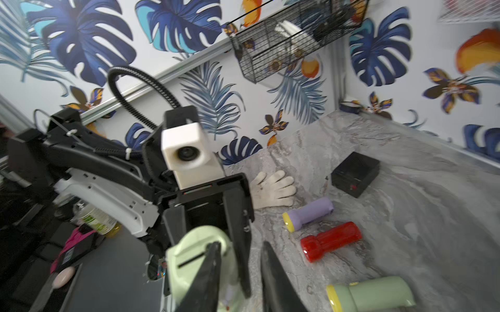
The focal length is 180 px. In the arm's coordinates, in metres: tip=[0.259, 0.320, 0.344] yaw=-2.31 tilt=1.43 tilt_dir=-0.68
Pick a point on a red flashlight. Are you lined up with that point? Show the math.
Red flashlight: pixel (344, 234)
Spot straight below the gripper: below the image
Offset right in the image ≈ 0.119 m
Offset up in the image ≈ 0.159 m
Image right, in the arm's axes = (cos(yaw), sin(yaw)) = (cos(-2.31), sin(-2.31)) = (-0.674, -0.739)
Image up, in the arm's axes = (-sin(yaw), cos(yaw)) = (0.739, -0.674)
Move = offset right * image right + offset up * image up = 0.119 * (-0.674, -0.739) + 0.159 * (0.739, -0.674) = (0.037, -0.195) m
New position = tip + move = (0.259, 0.320) + (0.037, -0.195) = (0.296, 0.125) m
Distance to move = sqrt(0.037^2 + (-0.195)^2) = 0.198 m
Lined up (within 0.02 m)? 0.198 >= 0.02, so no
